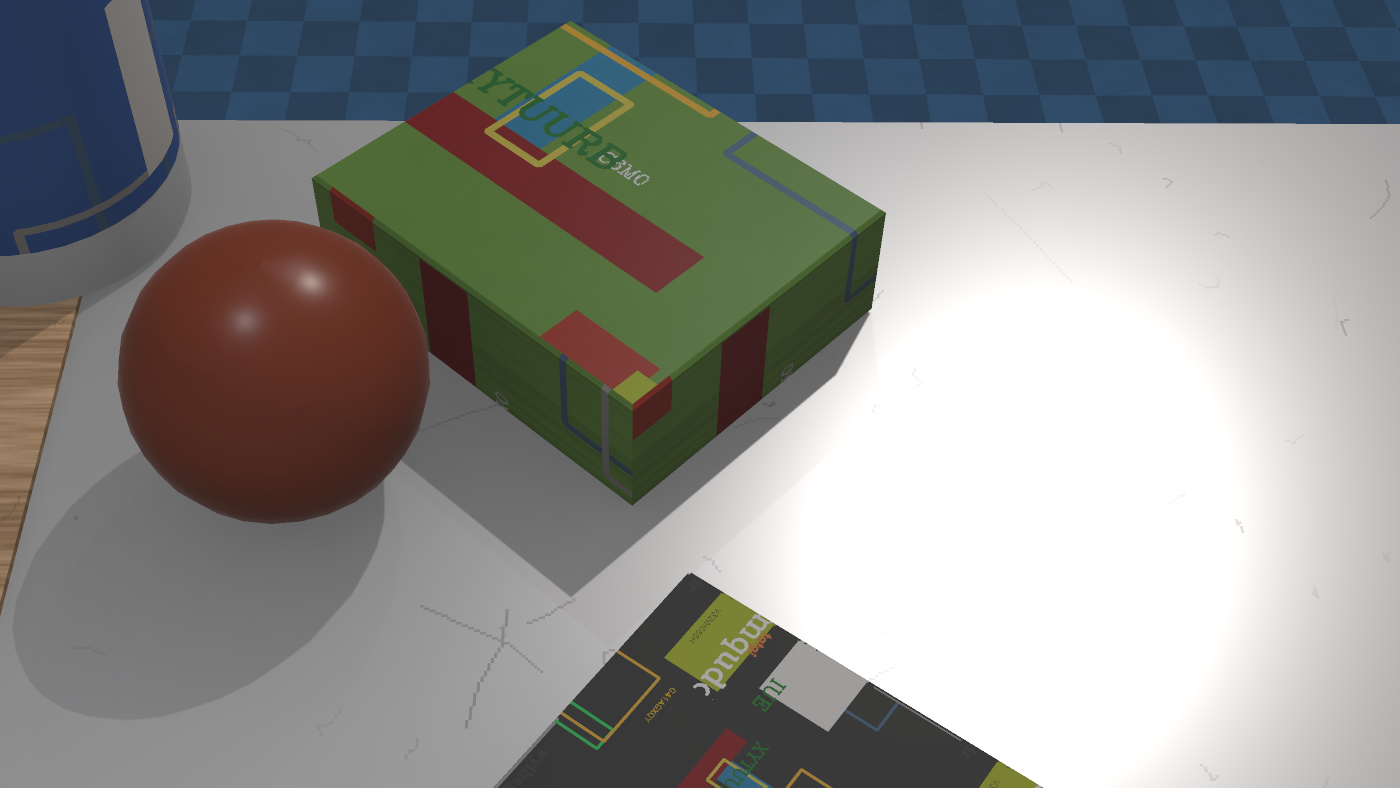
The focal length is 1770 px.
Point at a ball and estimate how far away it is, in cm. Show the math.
Location: (273, 371)
Edges: (165, 263), (382, 480)
Size in the image = sqrt((382 - 165)^2 + (480 - 263)^2) = 307 px
Real size ≈ 5.5 cm
Distance from the camera = focal length * real size / size in the image = 1770 * 5.5 / 307 = 31.7 cm
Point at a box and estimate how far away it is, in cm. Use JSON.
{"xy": [607, 252], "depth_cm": 35.3}
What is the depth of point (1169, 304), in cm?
39.1
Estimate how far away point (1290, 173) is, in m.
0.422
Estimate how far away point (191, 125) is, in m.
0.421
